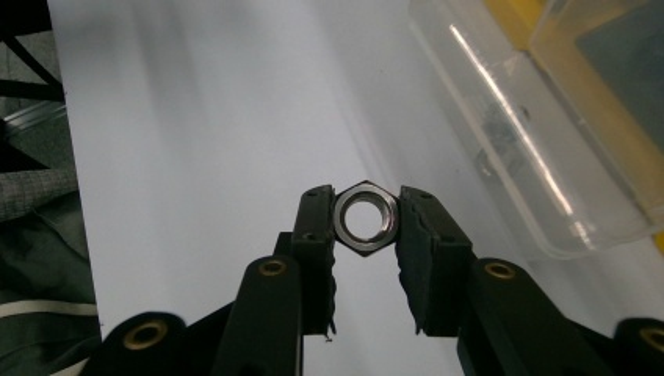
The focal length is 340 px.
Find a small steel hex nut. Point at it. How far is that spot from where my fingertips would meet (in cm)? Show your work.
Where the fingertips would meet: at (358, 207), depth ≈ 11.2 cm
Small steel hex nut: at (365, 191), depth ≈ 9.5 cm
Forward = object depth - fingertip depth = 9.5 - 11.2 = -1.7 cm
Right of the fingertips ≈ 0.1 cm
Down from the fingertips ≈ -0.5 cm
Distance = sqrt(forward^2 + right^2 + down^2) = sqrt((-1.7)^2 + 0.1^2 + (-0.5)^2) = 1.8 cm
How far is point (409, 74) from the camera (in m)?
0.246
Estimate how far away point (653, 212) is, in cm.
18.2
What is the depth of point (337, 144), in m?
0.239
